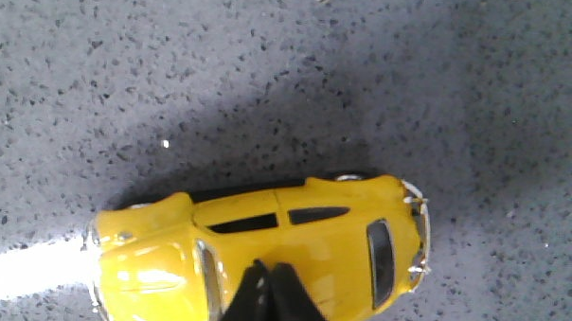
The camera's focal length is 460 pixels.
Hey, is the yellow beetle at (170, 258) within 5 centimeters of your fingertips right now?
yep
